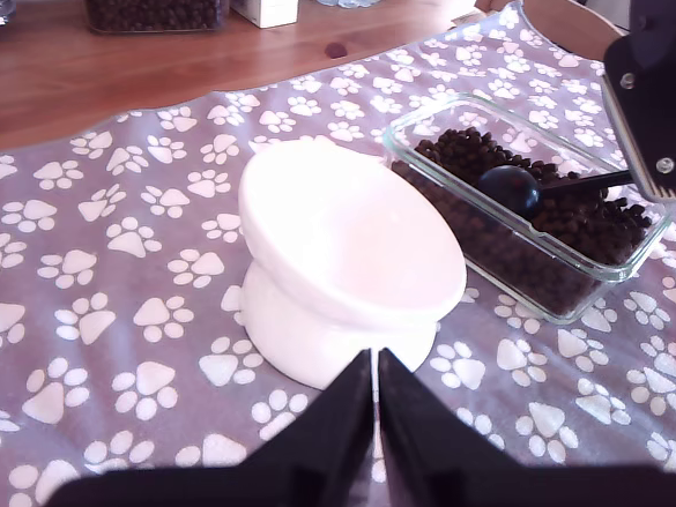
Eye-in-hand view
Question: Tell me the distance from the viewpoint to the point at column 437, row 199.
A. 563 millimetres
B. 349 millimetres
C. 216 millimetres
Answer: B

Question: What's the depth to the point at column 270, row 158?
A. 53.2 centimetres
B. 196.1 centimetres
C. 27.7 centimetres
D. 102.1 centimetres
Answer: C

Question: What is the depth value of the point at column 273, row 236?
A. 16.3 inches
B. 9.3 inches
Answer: B

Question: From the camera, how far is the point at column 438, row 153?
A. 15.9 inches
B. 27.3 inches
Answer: A

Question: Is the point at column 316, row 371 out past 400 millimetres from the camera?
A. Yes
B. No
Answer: B

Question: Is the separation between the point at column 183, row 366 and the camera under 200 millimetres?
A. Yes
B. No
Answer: B

